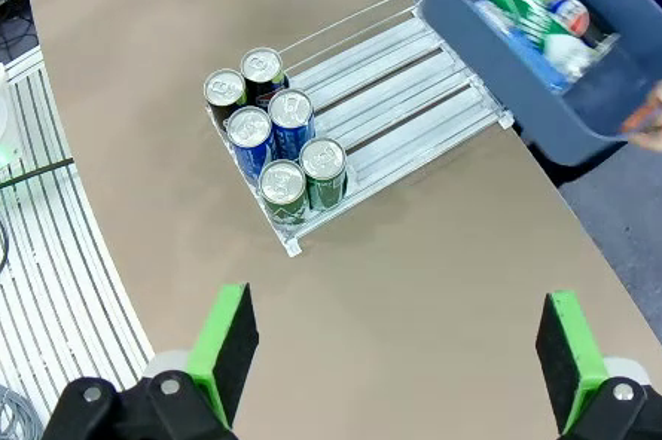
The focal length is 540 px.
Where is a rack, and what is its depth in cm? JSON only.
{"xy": [394, 97], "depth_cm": 78.3}
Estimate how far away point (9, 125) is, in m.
0.840
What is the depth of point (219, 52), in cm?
79.2
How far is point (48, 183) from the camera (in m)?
0.815
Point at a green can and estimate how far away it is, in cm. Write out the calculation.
Pixel: (322, 156)
Edge pixels: (307, 173), (345, 173)
Apparent size = 345 - 307 = 38 px
Physical size ≈ 4.3 cm
Distance from the camera = focal length * physical size / apparent size = 540 * 4.3 / 38 = 61.1 cm
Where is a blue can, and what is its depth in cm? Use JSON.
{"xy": [249, 124], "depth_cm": 59.5}
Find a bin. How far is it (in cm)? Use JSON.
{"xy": [638, 57], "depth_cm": 63.2}
